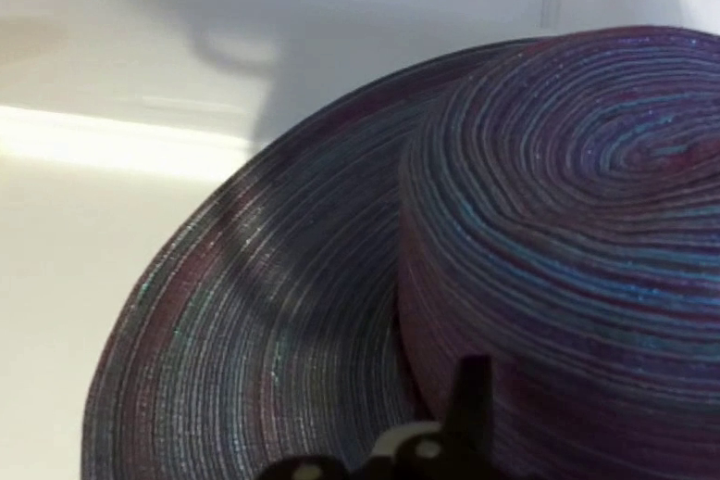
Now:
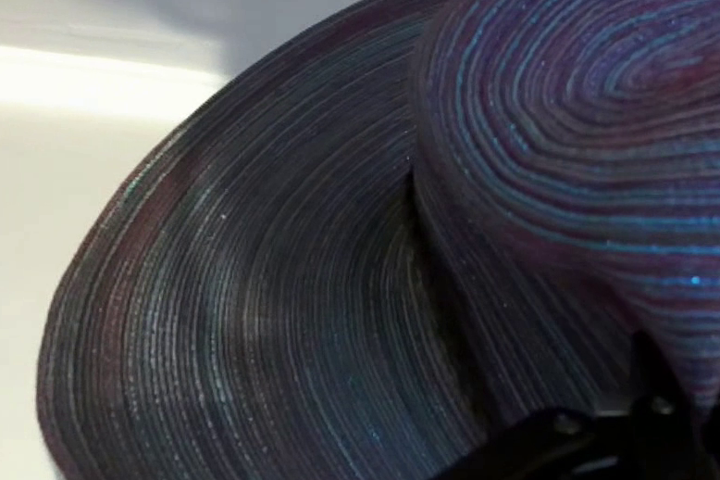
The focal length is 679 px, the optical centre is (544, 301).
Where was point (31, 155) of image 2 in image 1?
[99, 215]
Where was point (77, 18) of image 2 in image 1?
[144, 88]
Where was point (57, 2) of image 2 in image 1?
[126, 73]
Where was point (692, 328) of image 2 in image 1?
moved
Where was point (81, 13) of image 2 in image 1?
[148, 83]
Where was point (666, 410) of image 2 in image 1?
on the gripper
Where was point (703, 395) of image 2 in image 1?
on the gripper
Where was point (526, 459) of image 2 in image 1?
on the gripper
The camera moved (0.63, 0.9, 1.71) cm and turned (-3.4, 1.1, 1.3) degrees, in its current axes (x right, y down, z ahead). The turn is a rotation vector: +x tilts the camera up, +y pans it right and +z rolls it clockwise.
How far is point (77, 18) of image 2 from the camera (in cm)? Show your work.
In image 1: (144, 88)
Lens distortion: small
Without the rotation = (144, 88) rotated by (3.4, -1.1, -1.3) degrees = (112, 50)
Disparity in x = 112 − 77 = 35 px
Pixels from centre = 112 − 544 = -432 px
Depth = (focal length × move right − pixels from centre × move ahead) / disparity = (679 × 0.63 − (-432) × 1.71) / 35 = (427.77 − (-738.72)) / 35 = 1166.49 / 35 = 33.3 cm
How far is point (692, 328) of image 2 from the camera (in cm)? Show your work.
In image 1: it moved, so can't triangulate
Depth by eye ≈ 13.5 cm
